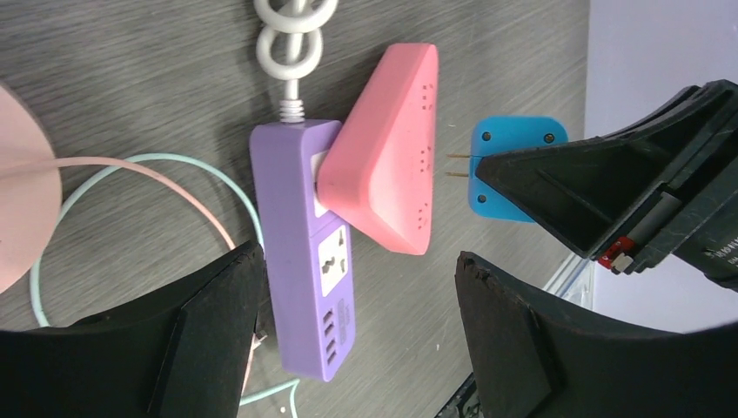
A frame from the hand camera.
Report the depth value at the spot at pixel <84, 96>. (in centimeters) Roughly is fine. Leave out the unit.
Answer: 16
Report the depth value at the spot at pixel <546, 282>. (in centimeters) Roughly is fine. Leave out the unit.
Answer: 57
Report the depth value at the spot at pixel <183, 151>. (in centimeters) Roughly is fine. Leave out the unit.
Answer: 19
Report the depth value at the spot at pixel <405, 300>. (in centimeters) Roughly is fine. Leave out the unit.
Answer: 35
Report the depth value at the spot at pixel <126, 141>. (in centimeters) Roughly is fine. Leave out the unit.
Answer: 17
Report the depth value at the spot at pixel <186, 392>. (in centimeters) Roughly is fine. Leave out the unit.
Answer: 8
